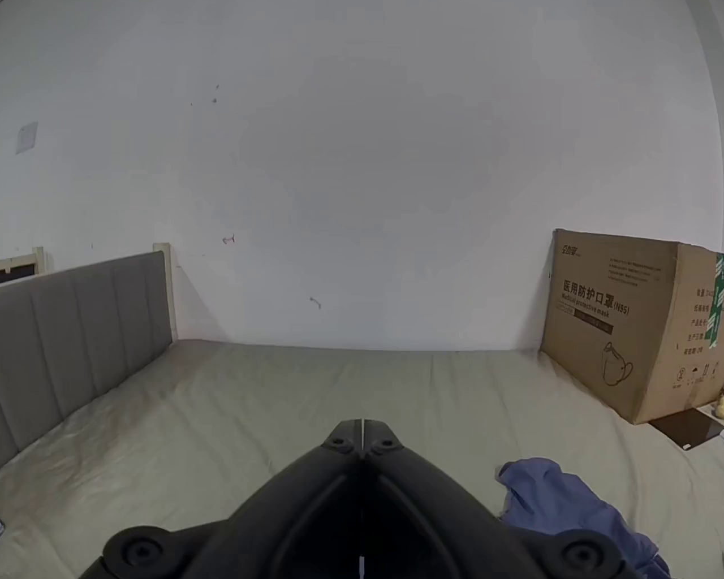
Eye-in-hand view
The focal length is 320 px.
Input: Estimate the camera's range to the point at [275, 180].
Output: 1.083 m
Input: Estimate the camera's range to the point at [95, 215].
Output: 1.085 m
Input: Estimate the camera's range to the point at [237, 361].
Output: 1.011 m
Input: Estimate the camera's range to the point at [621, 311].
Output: 0.737 m
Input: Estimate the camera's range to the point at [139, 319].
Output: 0.908 m
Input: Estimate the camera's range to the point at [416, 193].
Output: 1.098 m
